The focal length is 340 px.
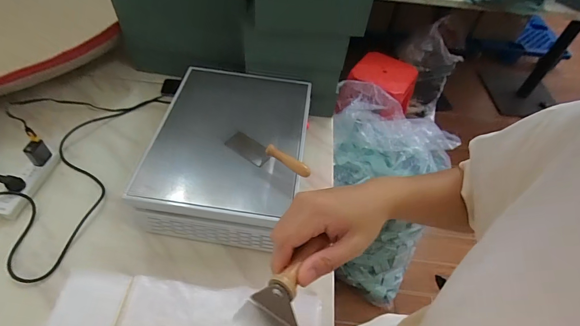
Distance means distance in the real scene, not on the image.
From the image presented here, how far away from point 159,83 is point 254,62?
359mm

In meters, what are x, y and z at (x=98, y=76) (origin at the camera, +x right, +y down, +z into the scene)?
(-0.561, -0.253, 0.979)

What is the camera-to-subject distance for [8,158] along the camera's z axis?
779mm

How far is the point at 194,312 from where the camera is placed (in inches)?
23.95

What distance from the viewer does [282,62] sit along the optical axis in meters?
0.799

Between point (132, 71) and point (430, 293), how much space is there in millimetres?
1384

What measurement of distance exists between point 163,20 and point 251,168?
0.515 m

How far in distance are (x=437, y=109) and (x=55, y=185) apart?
2.001 m

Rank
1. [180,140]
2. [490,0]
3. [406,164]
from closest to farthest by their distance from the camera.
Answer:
[180,140] → [406,164] → [490,0]

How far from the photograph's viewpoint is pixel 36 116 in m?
0.852

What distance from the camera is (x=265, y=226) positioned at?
2.000ft

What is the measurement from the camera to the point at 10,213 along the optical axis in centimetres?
68.1

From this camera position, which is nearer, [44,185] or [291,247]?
[291,247]

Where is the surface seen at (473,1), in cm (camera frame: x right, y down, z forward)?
(81.1, -71.4, 153.2)

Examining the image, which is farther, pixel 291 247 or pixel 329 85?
pixel 329 85

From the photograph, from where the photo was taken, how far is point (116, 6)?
2.850ft

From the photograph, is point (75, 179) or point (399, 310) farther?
point (399, 310)

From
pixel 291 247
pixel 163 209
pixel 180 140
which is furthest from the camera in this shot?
pixel 180 140

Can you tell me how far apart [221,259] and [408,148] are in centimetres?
74.9

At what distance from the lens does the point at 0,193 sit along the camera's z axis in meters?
0.693

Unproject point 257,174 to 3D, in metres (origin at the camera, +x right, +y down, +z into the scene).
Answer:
(-0.065, 0.023, 0.669)

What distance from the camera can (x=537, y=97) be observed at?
232.3 cm

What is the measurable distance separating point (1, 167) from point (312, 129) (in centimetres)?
76.0
